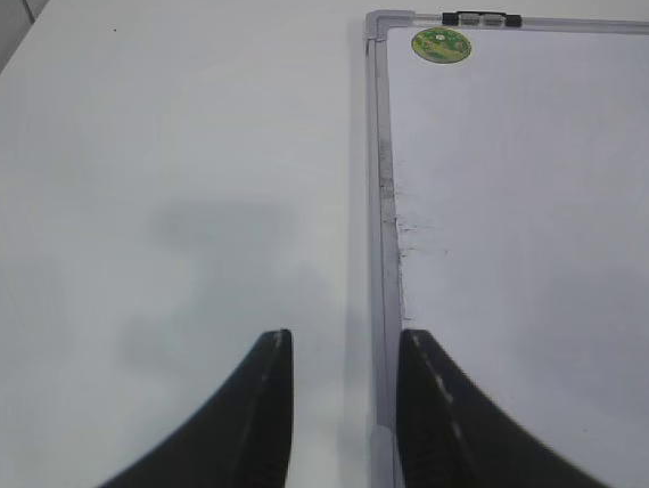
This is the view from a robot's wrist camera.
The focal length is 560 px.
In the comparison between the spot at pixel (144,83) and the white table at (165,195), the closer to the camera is the white table at (165,195).
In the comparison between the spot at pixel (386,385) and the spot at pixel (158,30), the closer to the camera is the spot at pixel (386,385).
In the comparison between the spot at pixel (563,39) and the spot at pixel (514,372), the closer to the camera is the spot at pixel (514,372).
